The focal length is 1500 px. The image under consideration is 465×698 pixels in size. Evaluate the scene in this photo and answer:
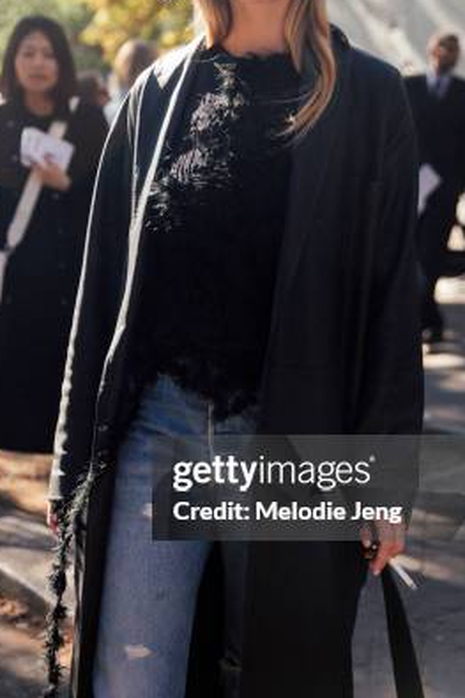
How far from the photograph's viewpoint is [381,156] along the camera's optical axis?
2.52 meters

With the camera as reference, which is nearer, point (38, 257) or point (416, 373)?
point (416, 373)

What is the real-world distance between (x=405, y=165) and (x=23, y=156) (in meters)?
3.21

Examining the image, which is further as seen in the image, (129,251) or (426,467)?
(426,467)

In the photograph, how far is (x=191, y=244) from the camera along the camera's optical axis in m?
2.50

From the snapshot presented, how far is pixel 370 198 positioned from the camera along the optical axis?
251 centimetres

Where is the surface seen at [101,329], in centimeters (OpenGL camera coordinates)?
(-23, 3, -264)

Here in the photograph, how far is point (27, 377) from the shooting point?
567 cm

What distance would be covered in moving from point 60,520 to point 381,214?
785 millimetres

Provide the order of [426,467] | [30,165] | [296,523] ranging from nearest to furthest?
[296,523]
[30,165]
[426,467]

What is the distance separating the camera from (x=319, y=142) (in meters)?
2.49

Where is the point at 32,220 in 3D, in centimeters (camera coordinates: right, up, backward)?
(-75, 49, -565)

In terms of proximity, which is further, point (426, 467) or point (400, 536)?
point (426, 467)

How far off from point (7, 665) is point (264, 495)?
2240 millimetres

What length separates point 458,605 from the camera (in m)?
4.88

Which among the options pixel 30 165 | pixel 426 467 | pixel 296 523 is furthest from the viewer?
pixel 426 467

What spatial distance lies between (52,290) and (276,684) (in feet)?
10.9

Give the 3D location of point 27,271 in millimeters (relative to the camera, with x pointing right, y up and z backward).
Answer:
(-774, 294, -5648)

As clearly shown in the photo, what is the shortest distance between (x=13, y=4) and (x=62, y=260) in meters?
65.3

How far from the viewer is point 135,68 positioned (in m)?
8.49

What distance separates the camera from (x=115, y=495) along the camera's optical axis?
258 centimetres

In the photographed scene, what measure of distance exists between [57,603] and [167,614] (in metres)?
0.29

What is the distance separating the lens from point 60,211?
18.5 feet
